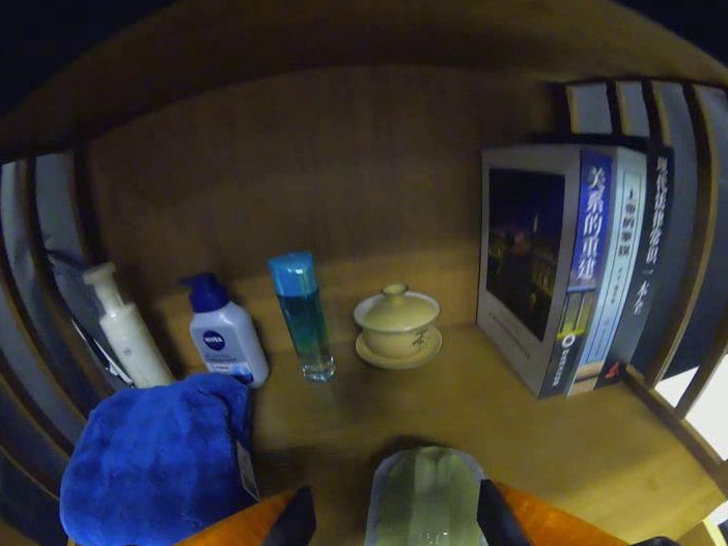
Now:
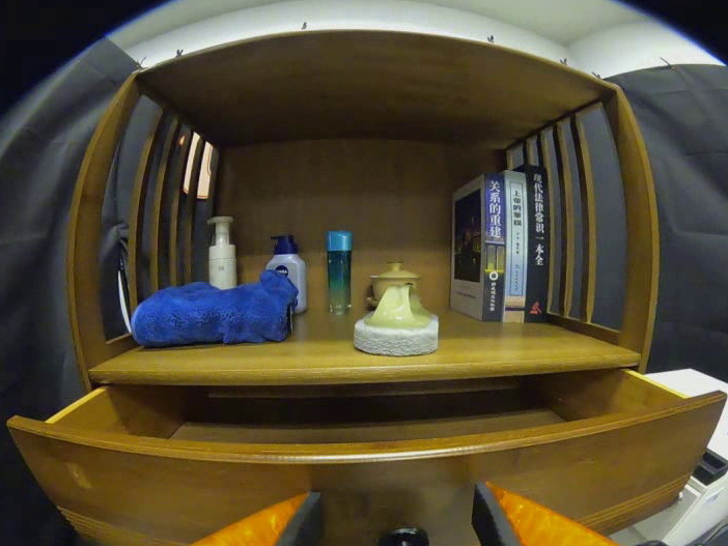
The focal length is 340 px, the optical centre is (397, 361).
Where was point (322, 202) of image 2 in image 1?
[252, 190]
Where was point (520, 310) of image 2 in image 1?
[593, 377]
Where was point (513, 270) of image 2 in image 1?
[600, 329]
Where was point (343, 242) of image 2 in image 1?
[302, 281]
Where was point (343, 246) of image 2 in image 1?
[303, 286]
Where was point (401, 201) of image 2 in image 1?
[394, 169]
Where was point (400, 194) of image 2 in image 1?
[391, 156]
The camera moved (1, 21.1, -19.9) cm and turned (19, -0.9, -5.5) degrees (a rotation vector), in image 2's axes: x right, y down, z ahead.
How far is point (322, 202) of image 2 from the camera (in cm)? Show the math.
In image 1: (252, 190)
Lens distortion: too large to triangulate
Estimated depth ≈ 51.6 cm
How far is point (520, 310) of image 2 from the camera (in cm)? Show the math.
In image 1: (593, 377)
Lens distortion: too large to triangulate
Estimated depth ≈ 45.4 cm
